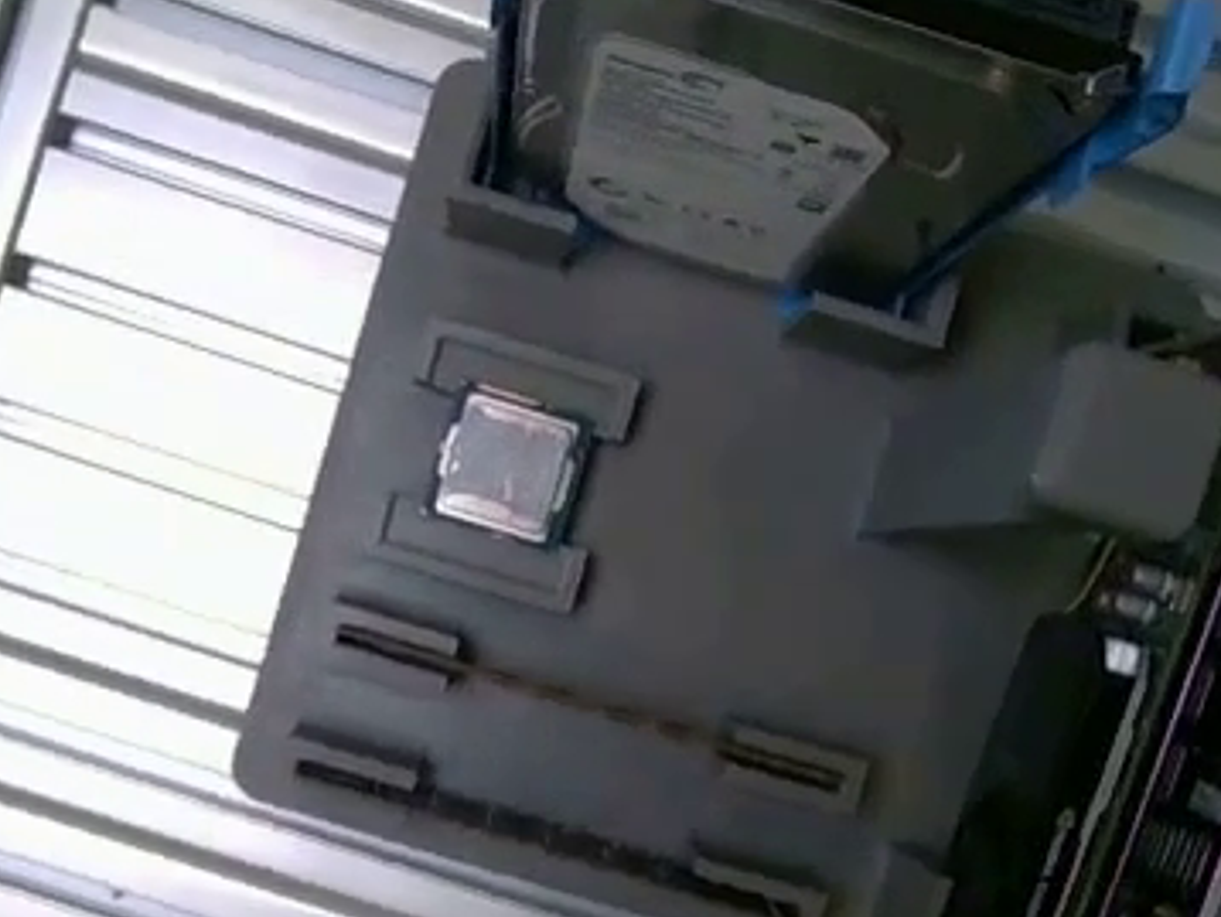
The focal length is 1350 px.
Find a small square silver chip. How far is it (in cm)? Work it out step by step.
Pixel: (509, 458)
Edges: (441, 444), (574, 488)
Apparent span = √((574 − 441)² + (488 − 444)²) = 140 px
True span ≈ 3.6 cm
Depth = focal length × true span ÷ apparent span = 1350 × 3.6 ÷ 140 = 34.7 cm
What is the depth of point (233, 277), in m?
0.36
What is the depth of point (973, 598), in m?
0.36
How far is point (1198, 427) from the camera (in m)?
0.23
